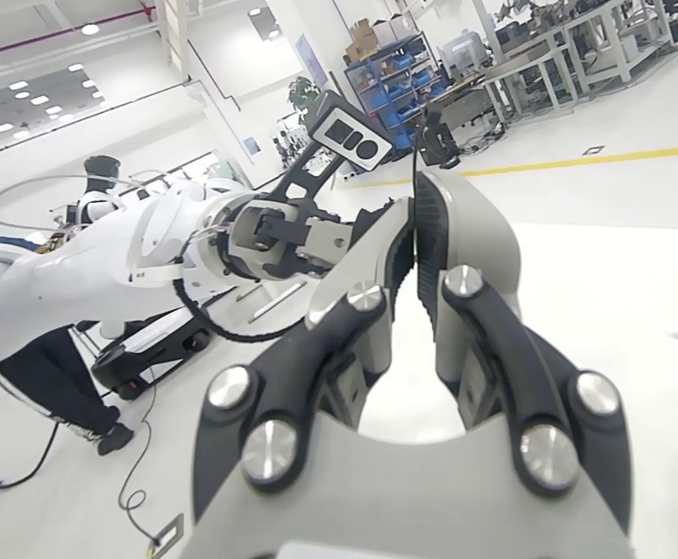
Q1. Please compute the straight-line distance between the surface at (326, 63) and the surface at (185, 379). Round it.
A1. about 3.7 metres

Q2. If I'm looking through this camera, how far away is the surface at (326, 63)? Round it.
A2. about 4.2 metres

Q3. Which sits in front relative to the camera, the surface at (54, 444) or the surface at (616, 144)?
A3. the surface at (616, 144)

